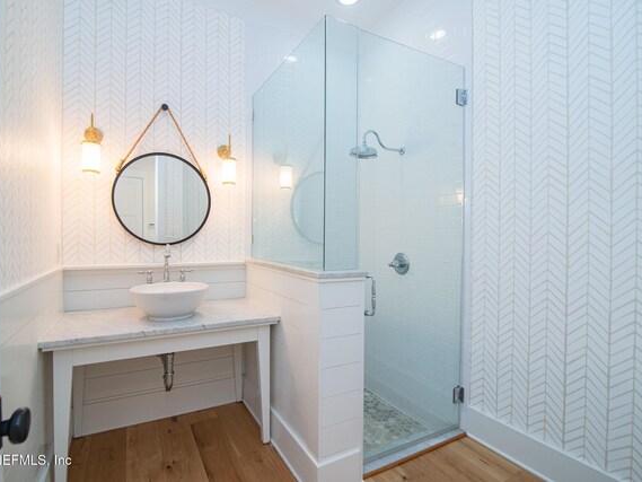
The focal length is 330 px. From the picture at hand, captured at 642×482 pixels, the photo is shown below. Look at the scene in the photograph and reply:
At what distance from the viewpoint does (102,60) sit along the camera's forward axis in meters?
1.91

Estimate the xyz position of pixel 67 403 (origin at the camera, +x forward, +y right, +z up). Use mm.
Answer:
(1361, -1099, -701)

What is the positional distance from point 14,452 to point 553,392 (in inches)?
84.1

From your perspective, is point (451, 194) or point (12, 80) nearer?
point (12, 80)

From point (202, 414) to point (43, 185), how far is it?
5.31 feet

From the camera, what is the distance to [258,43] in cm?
240

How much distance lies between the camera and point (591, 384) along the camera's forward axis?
4.75 ft

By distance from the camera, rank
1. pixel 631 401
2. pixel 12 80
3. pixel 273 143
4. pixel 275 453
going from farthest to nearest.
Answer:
pixel 273 143 → pixel 275 453 → pixel 631 401 → pixel 12 80

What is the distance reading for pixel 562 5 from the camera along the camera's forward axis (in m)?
1.54

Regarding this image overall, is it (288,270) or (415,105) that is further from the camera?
(415,105)

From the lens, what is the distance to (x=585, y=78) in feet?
4.80

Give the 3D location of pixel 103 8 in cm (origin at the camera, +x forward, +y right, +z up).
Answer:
(192, -132, 141)

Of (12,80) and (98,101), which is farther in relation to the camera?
(98,101)

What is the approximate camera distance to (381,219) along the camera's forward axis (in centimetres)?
229

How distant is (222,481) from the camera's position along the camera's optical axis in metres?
1.53

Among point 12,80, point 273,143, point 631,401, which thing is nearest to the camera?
point 12,80

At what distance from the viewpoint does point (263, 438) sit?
1819 millimetres

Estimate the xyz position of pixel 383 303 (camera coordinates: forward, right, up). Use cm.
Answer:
(234, 44, -44)

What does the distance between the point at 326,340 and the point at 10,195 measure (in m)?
1.27

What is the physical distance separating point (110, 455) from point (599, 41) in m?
3.02

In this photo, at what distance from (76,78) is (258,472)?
239 cm

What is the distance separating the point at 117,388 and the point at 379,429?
62.8 inches

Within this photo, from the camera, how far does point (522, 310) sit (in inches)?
66.6
